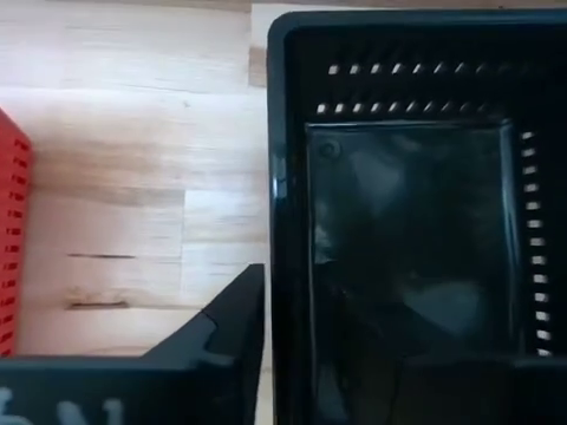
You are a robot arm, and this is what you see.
the spot at column 475, row 24 z distance from camera: 11.0 cm
range to the spot at column 8, row 74: 16.5 cm
the spot at column 118, row 223 → the spot at column 313, row 83 length: 10.0 cm
depth at the spot at column 103, row 240: 16.2 cm
the spot at column 209, row 58 depth estimate: 17.0 cm
the spot at column 418, row 129 / the spot at column 209, row 58 distance: 9.5 cm
the spot at column 118, row 223 distance from lens: 16.3 cm
